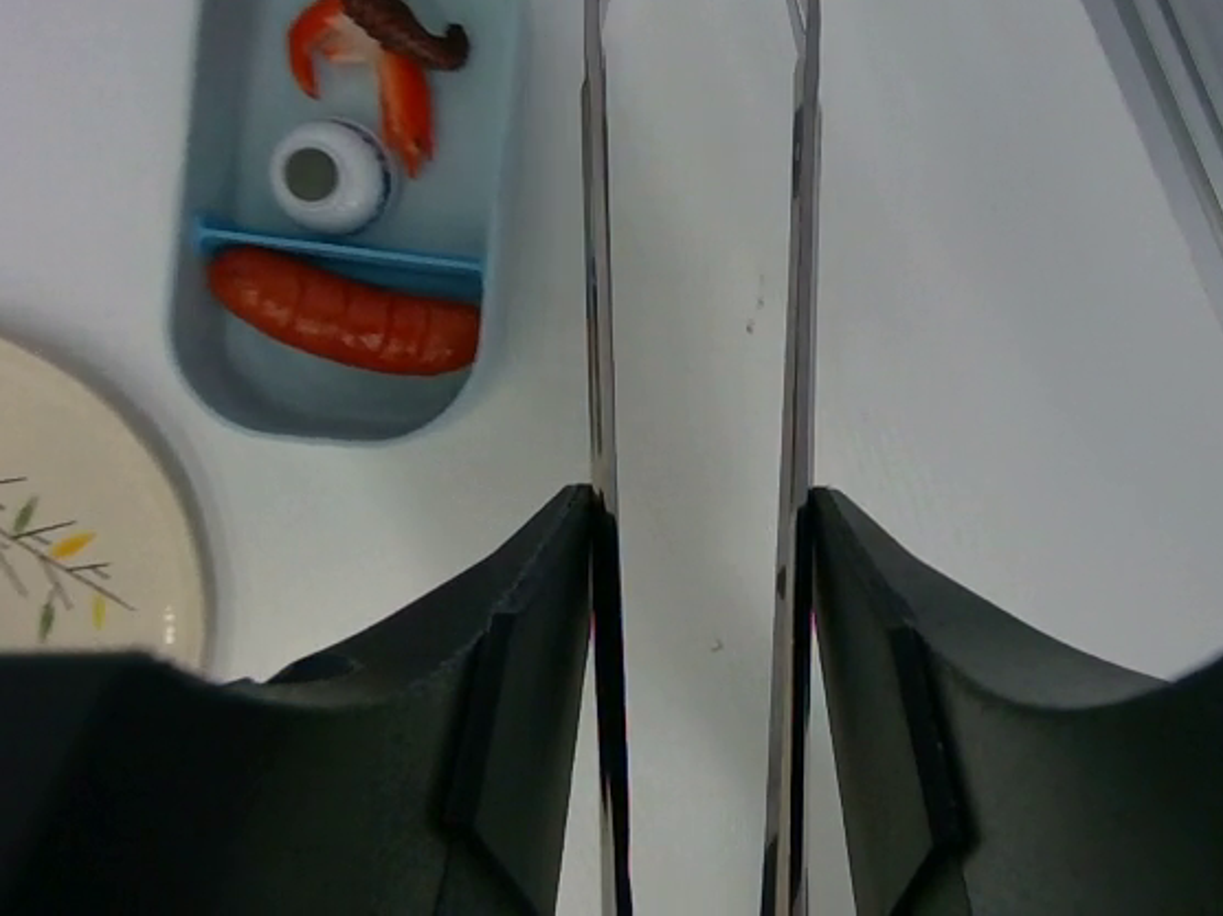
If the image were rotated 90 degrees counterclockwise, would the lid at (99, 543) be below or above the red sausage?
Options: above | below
below
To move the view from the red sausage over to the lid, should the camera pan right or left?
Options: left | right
left
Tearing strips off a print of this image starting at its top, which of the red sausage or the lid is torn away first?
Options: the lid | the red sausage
the red sausage
